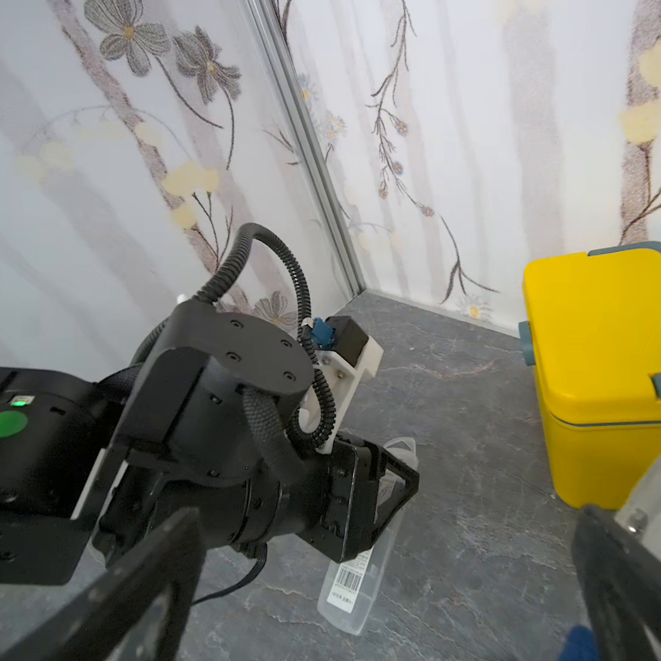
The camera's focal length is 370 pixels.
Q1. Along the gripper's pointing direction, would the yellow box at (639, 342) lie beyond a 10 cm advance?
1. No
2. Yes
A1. 2.

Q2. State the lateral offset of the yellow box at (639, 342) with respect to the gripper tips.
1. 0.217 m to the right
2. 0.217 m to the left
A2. 1.

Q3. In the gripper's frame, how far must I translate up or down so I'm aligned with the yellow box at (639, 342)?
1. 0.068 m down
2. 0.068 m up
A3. 1.

